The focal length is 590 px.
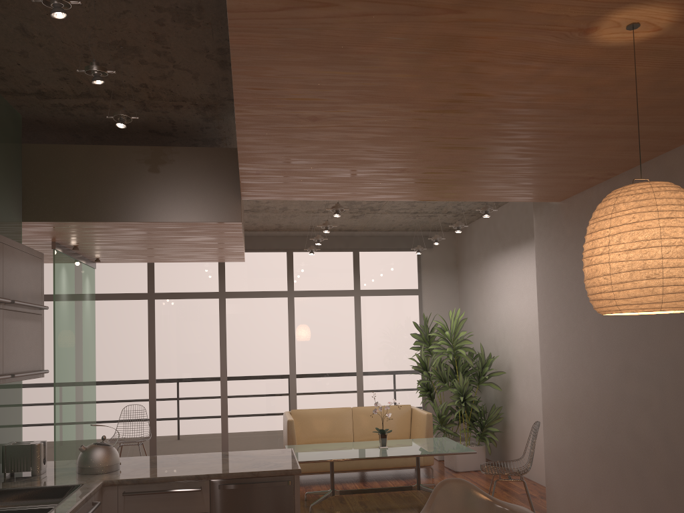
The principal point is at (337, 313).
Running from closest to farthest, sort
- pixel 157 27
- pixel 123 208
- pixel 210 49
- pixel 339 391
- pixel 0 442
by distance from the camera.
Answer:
1. pixel 157 27
2. pixel 210 49
3. pixel 0 442
4. pixel 123 208
5. pixel 339 391

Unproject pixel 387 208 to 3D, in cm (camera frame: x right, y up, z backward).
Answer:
(64, 136, -757)

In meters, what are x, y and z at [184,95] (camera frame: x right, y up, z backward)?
(-1.04, 1.49, -4.01)

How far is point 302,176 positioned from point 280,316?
5.10 meters

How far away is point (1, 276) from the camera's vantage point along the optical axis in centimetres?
296

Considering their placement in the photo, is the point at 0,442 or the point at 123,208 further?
the point at 123,208

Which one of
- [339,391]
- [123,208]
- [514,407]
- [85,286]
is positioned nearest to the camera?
[123,208]

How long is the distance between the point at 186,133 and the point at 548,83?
10.1 ft

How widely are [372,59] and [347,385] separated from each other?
22.9 feet

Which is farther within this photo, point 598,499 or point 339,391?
point 339,391

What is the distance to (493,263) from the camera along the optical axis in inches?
312

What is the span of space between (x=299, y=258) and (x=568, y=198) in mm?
4891

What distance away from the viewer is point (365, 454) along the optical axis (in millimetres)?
5909

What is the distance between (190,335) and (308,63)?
6.79 m

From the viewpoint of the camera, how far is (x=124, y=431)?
8.47 meters

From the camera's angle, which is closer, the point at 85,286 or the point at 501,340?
the point at 85,286

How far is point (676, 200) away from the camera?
6.27ft

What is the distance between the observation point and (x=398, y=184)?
13.6 feet

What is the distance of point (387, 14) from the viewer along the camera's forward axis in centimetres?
200

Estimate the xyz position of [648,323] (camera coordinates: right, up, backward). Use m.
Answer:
(2.00, -0.06, -3.79)

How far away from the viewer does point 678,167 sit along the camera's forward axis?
11.5 ft

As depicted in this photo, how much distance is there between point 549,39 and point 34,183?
11.9 feet

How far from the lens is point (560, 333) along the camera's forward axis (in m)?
4.88
